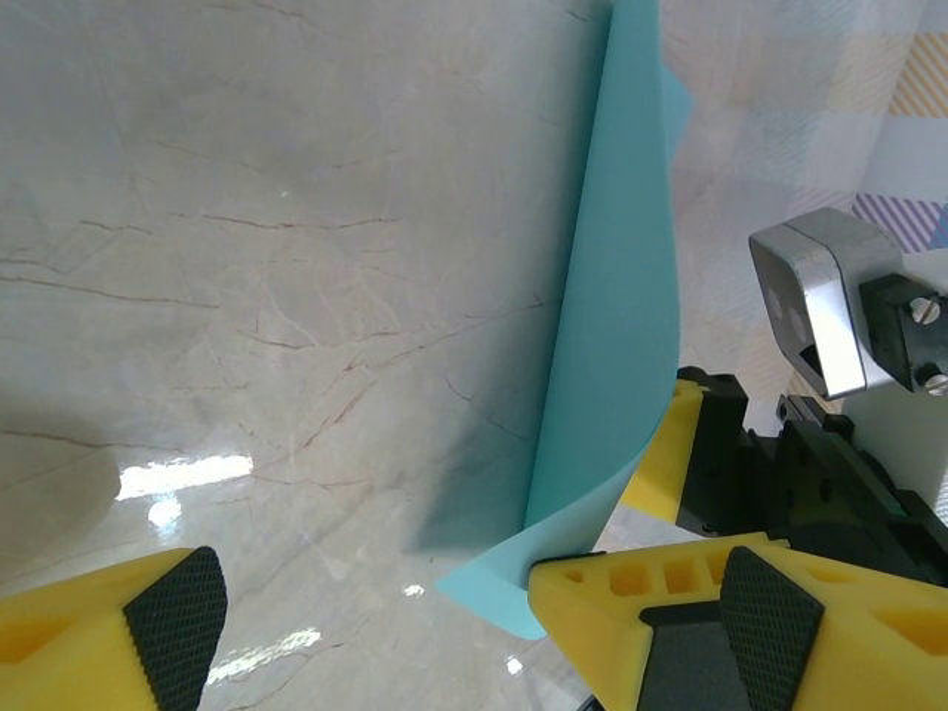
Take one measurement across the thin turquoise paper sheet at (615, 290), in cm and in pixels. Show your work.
Physical size ≈ 20.2 cm
Edge pixels: (511, 632), (679, 84)
Size in pixels = √((679 - 511)² + (632 - 84)²) = 573 px
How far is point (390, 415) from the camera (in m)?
0.145
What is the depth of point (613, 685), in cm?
13.9
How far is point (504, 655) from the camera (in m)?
0.250
